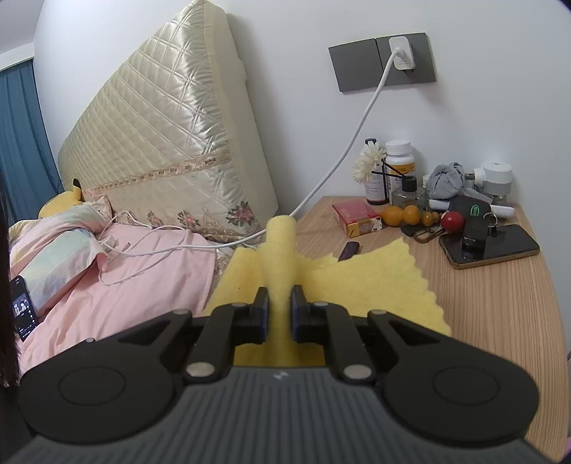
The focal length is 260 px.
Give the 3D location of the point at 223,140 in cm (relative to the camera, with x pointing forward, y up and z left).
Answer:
(46.0, 16.3, 10.1)

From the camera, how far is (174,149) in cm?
50.1

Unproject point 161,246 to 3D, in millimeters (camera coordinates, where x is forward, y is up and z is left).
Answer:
(535, -35, 251)

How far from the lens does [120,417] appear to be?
3.6cm

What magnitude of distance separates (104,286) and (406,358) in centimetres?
55.8

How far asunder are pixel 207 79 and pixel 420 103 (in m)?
0.364

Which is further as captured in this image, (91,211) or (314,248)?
(91,211)

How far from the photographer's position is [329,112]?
0.442 m

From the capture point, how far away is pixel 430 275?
0.257m

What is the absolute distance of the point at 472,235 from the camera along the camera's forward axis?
10.03 inches

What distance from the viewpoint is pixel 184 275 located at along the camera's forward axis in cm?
43.8

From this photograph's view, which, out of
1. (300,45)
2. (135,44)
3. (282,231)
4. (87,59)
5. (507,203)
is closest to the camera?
(282,231)

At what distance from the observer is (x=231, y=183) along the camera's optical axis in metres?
0.495

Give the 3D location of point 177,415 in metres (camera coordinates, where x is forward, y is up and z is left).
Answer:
(0.040, -0.036, 0.020)

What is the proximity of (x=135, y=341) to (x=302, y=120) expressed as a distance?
1.593ft

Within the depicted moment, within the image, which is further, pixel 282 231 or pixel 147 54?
pixel 147 54

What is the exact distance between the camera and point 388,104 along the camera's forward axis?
1.234ft

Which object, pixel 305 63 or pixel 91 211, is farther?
pixel 91 211

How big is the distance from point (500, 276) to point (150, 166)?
690 mm

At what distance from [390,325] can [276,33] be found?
516 millimetres

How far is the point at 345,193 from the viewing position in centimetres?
50.5

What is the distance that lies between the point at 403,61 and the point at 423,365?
377 millimetres

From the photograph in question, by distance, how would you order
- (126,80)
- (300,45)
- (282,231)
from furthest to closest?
(126,80) > (300,45) > (282,231)
